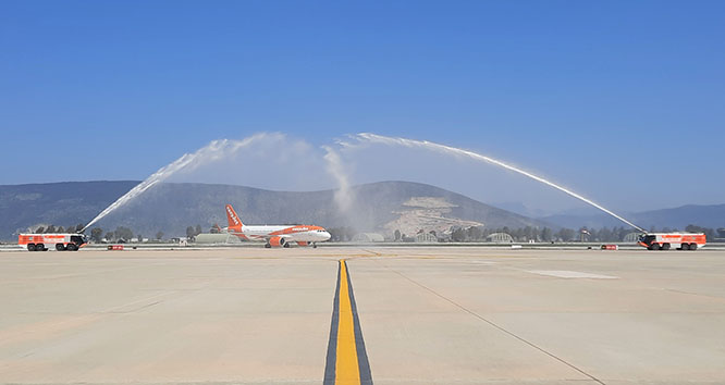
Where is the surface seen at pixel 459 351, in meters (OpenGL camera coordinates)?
(1.40, -2.28, -8.72)

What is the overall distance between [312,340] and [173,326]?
3.05 metres

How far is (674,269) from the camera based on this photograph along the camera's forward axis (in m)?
31.5

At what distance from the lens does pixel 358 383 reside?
683cm

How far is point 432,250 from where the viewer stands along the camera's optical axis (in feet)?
247

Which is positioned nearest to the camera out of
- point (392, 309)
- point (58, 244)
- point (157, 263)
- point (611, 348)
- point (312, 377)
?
point (312, 377)

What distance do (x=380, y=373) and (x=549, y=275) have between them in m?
20.0

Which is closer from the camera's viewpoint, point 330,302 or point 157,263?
point 330,302

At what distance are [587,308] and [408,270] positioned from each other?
1696cm

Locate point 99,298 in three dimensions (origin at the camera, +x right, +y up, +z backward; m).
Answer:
(-7.05, -2.85, -16.33)

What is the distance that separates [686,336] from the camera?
10070 mm

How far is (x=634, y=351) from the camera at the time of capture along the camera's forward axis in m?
8.74

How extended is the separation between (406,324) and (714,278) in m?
18.4

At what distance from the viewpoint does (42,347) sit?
916cm

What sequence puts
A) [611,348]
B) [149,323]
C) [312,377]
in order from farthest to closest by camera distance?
[149,323] > [611,348] > [312,377]

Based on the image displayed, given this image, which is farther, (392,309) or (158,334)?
(392,309)

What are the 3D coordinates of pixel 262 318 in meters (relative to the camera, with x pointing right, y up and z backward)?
(-2.03, -2.56, -12.41)

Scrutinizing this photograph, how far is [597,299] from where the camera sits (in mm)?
15789

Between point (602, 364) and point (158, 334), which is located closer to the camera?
point (602, 364)

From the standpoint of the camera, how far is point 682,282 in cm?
2216

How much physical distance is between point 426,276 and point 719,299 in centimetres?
1154

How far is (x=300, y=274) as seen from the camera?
26.7m

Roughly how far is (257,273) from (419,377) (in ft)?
69.3
